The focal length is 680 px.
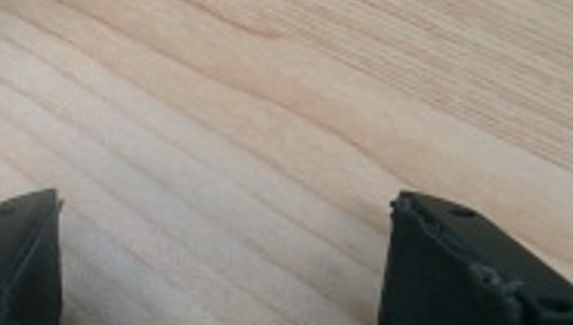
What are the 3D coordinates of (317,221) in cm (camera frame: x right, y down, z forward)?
(0.6, 1.3, 15.0)

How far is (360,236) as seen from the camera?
0.490 feet

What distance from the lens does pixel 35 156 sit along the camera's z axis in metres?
0.15

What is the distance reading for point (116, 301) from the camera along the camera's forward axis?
135 mm

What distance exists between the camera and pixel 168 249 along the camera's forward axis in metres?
0.14

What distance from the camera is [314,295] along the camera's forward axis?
0.14 m

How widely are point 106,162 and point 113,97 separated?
18 millimetres

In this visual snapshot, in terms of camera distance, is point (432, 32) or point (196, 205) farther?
point (432, 32)

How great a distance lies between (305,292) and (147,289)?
0.03 m

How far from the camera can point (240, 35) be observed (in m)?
0.17

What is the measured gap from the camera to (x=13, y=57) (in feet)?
0.53

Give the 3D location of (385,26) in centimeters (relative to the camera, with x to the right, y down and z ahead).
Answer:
(2.3, -3.3, 17.7)

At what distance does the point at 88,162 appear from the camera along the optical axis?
0.15m

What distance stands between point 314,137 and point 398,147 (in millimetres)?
19

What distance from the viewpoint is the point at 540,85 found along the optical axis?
6.78 inches

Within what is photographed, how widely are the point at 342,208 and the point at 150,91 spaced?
0.05m

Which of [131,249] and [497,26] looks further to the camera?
[497,26]

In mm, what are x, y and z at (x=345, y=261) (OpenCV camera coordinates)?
(12, 21, 146)

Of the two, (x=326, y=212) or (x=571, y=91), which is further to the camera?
(x=571, y=91)

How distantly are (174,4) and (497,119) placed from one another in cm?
8.2
